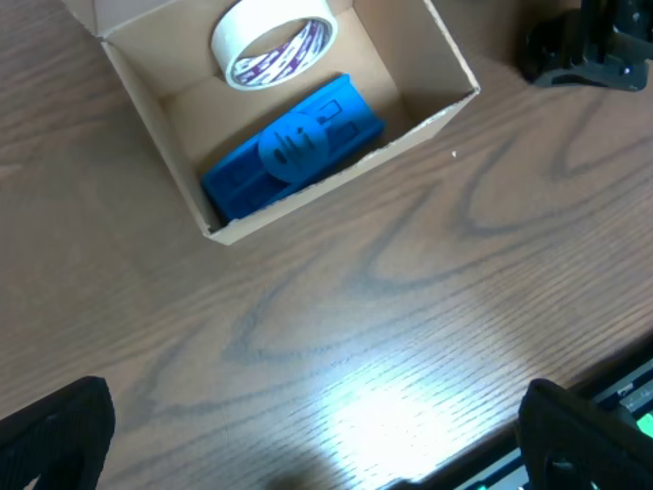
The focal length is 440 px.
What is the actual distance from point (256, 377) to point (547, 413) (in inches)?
11.46

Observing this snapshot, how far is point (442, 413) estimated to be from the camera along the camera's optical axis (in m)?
0.36

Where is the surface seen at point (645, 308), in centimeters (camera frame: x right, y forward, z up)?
(26.8, 37.7, -5.3)

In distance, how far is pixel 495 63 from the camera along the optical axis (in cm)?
38.2

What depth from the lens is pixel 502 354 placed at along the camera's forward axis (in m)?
0.37

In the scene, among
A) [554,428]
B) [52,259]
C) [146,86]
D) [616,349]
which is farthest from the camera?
[616,349]

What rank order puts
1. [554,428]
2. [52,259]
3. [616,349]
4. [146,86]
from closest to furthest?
[554,428] → [146,86] → [52,259] → [616,349]

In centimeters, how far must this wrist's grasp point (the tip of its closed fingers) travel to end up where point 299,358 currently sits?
26.5

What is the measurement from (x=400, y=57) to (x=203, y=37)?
0.15 meters

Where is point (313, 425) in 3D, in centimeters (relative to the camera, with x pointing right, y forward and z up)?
(-1.1, 35.1, -14.4)

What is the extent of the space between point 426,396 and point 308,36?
0.29 m

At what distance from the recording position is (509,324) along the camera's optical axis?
1.207ft

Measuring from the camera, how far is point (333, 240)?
1.187 feet

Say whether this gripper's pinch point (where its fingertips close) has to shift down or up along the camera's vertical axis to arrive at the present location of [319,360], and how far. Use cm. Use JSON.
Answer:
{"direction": "down", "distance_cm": 5.8}

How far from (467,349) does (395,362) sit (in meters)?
0.06

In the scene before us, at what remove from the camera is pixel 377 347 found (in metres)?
0.36

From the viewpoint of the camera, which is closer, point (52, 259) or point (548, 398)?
point (548, 398)

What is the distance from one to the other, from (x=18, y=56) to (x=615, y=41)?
44.5 cm

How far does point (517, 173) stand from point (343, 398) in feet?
0.77

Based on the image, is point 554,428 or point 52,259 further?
point 52,259

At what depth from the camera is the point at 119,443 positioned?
0.34 meters

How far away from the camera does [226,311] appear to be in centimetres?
35.2

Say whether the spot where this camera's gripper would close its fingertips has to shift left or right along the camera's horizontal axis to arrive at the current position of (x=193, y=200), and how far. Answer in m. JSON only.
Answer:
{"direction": "left", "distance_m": 0.080}

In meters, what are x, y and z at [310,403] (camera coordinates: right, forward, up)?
(-0.013, 0.352, -0.127)

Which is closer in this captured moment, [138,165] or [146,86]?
[146,86]

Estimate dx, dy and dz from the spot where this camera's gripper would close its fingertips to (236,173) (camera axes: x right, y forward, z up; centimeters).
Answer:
(-6.5, 24.2, 8.9)

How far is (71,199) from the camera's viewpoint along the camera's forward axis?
348mm
